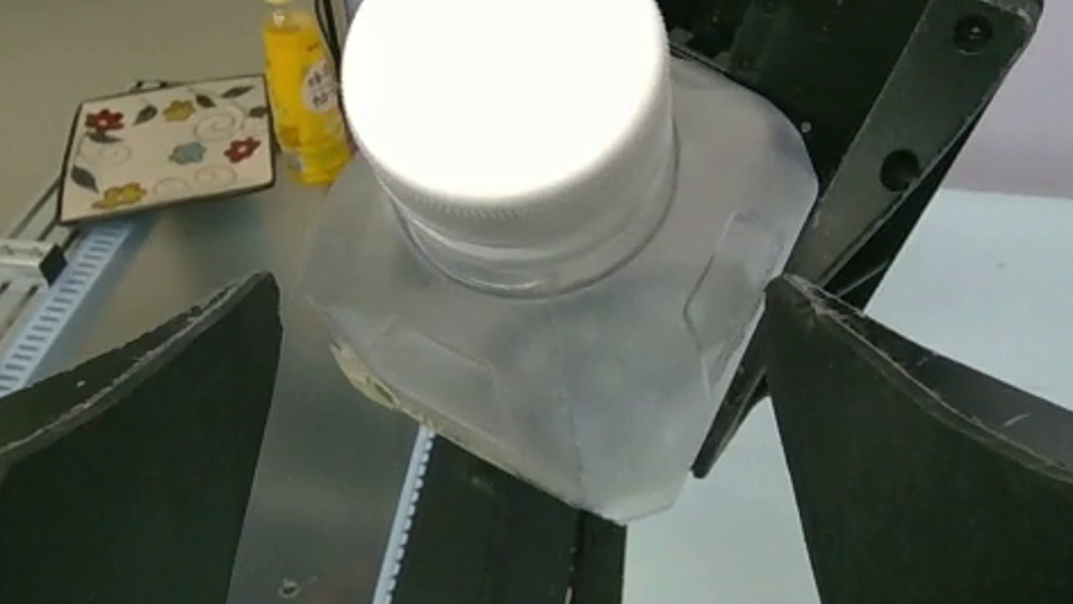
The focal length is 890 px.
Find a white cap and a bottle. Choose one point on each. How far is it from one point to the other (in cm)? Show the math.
White cap: at (506, 69), depth ≈ 10.2 cm
Bottle: at (315, 142), depth ≈ 87.8 cm
Difference in the image plane ≈ 21.0 cm
Depth difference = 87.8 - 10.2 = 77.6 cm
Distance = √(difference in the image plane² + depth difference²) = √(21.0² + 77.6²) = 80.4 cm
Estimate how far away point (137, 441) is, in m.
0.094
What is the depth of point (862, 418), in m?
0.105
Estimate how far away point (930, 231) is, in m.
0.851
